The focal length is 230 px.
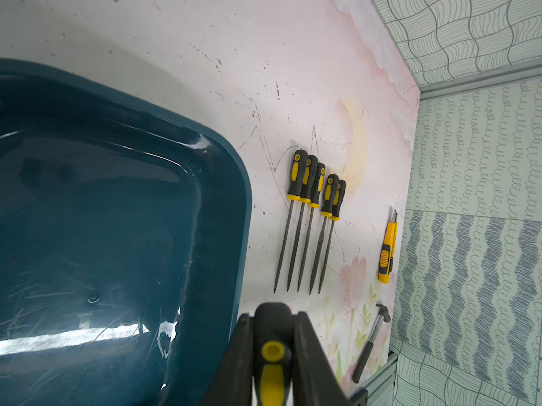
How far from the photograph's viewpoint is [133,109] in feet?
0.416

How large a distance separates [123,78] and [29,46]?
0.049 metres

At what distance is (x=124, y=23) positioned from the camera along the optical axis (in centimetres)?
16.8

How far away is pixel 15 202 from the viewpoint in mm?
137

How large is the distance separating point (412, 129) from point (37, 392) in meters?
0.780

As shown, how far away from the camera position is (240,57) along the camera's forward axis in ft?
0.782

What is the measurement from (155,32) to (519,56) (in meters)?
0.782

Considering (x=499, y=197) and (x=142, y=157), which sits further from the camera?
(x=499, y=197)

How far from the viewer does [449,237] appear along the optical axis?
2.026 feet

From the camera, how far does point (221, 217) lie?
0.197m

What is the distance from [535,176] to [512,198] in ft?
0.199

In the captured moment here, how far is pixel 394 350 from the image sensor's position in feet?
2.210

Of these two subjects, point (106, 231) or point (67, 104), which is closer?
point (67, 104)

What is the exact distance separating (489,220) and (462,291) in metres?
0.180

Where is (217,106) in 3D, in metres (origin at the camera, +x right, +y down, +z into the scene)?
(-0.053, -0.090, 0.226)

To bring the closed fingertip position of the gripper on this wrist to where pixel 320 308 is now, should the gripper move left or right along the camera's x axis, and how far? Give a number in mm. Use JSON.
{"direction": "right", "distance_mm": 82}

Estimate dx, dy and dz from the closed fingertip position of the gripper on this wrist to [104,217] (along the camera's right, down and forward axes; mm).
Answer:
(-122, -39, 72)

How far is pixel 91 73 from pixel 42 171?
71 millimetres

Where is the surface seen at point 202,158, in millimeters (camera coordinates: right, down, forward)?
(-58, -35, 191)

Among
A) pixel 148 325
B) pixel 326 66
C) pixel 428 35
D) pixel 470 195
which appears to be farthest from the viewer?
pixel 470 195

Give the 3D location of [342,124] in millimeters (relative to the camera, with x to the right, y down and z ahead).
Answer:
(121, -125, 383)

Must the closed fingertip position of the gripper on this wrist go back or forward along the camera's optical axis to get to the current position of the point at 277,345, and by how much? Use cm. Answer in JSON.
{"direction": "back", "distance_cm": 2.3}

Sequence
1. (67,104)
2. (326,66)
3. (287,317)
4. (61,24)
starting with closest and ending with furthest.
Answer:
(287,317) < (67,104) < (61,24) < (326,66)

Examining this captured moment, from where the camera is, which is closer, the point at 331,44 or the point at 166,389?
the point at 166,389

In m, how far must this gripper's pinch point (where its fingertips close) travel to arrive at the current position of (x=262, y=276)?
0.193

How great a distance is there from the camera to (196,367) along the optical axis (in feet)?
0.652

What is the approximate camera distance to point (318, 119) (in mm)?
337
